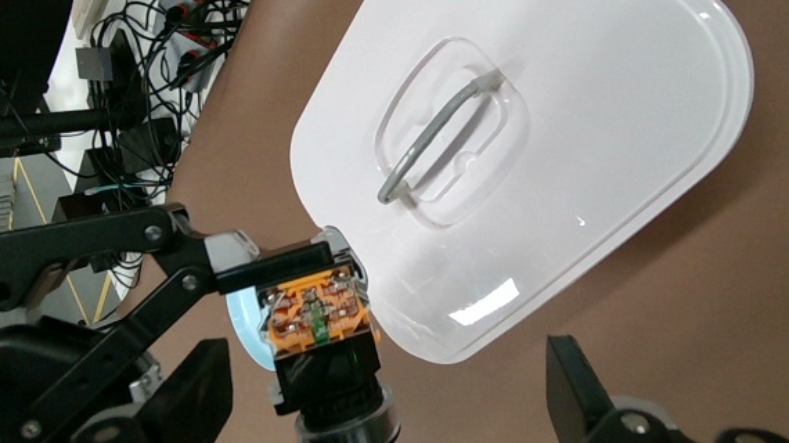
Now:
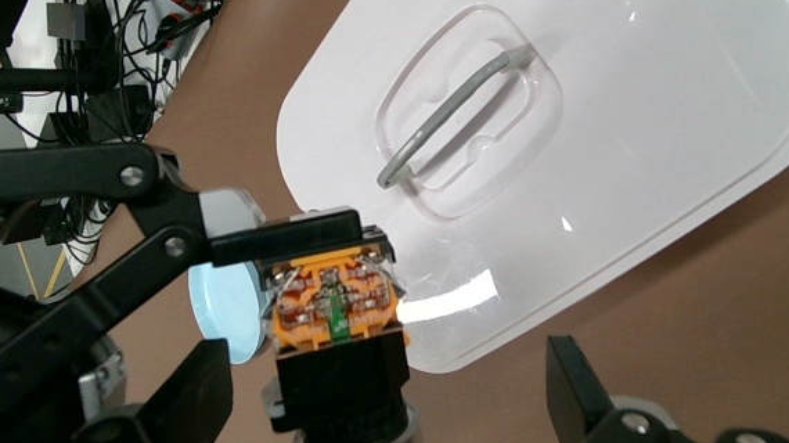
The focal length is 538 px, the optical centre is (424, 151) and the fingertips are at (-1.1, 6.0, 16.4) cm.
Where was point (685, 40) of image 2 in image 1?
[624, 61]
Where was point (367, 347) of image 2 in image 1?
[342, 346]
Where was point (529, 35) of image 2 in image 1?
[496, 61]
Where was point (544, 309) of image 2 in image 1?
[531, 301]
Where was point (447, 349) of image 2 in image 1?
[453, 342]
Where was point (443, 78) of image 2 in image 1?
[428, 102]
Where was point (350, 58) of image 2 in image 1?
[348, 89]
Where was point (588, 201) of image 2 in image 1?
[559, 204]
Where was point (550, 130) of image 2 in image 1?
[521, 144]
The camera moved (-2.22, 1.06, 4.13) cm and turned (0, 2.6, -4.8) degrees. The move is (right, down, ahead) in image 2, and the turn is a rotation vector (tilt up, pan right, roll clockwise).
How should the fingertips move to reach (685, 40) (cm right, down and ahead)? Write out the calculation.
Same point in image 1: (624, 61)
Lens distortion: small
With the camera's turn undone = (624, 61) rotated by (0, -2.6, 4.8) degrees = (603, 78)
Parallax in x = 603 - 685 = -82 px
Pixels from centre = 603 - 424 = 179 px
Depth = (focal length * move right - pixels from centre * move ahead) / parallax = (538 * (-2.22) - 179 * 4.13) / (-82) = (-1194.36 - 739.27) / (-82) = -1933.63 / (-82) = 23.6 cm
Right of the camera = (x - centre x) * depth / focal length = (685 - 424) * 23.6 / 538 = 11.4 cm
Down from the camera = (y - centre y) * depth / focal length = (40 - 151) * 23.6 / 538 = -4.9 cm
Offset = (right, down, depth) - fingertips = (11.4, -4.9, 23.6) - (-1.1, 6.0, 16.4) = (12.5, -10.9, 7.2) cm
Would the fingertips close on that exact spot? no
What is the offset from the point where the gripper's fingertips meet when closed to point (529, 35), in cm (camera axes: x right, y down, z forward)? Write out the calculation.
Same point in image 1: (496, 61)
Lens distortion: small
With the camera's turn undone = (496, 61) rotated by (0, -2.6, 4.8) degrees = (479, 67)
Parallax in x = 479 - 529 = -50 px
Pixels from centre = 479 - 424 = 55 px
Depth = (focal length * move right - pixels from centre * move ahead) / parallax = (538 * (-2.22) - 55 * 4.13) / (-50) = (-1194.36 - 227.15) / (-50) = -1421.51 / (-50) = 28.4 cm
Right of the camera = (x - centre x) * depth / focal length = (529 - 424) * 28.4 / 538 = 5.5 cm
Down from the camera = (y - centre y) * depth / focal length = (35 - 151) * 28.4 / 538 = -6.1 cm
Offset = (right, down, depth) - fingertips = (5.5, -6.1, 28.4) - (-1.1, 6.0, 16.4) = (6.6, -12.1, 12.0) cm
Would the fingertips close on that exact spot? no
